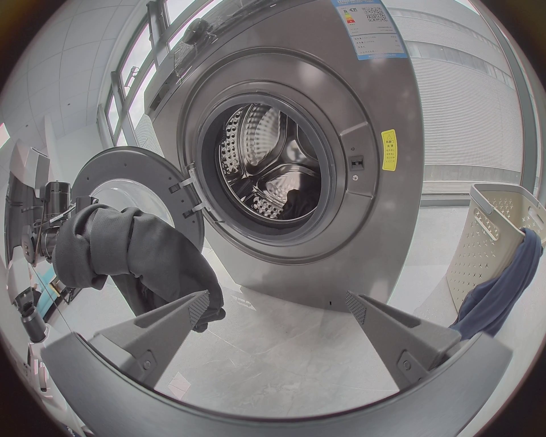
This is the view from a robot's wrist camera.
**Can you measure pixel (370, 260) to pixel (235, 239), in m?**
I get 0.356 m.

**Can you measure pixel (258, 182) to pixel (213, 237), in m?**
I get 0.312 m.

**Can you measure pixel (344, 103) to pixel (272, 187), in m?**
I get 0.484 m.

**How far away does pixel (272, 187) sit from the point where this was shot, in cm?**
Roughly 62.6 cm.

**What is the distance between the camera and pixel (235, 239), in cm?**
Its depth is about 43.4 cm.

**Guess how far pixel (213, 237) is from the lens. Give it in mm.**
Pixel (213, 237) sits about 482 mm away.

